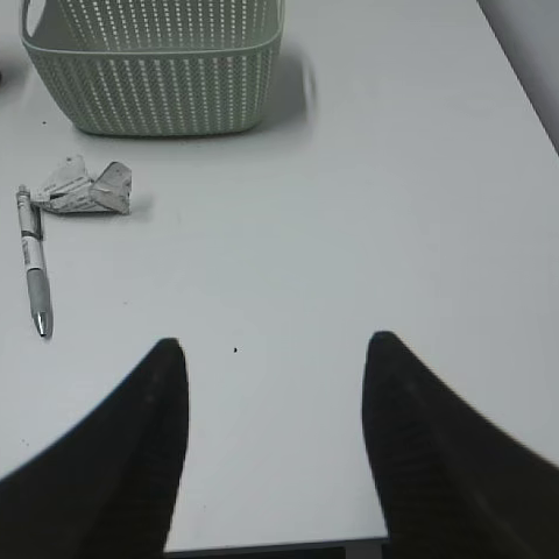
**How far must the jaws travel forward to reach the level of the basket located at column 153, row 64?
(A) 356 millimeters
(B) 765 millimeters
(C) 77 millimeters
(D) 165 millimeters**
A

**For alignment with the basket, what lateral step should the arm take?
(A) left 87 millimeters
(B) right 87 millimeters**
A

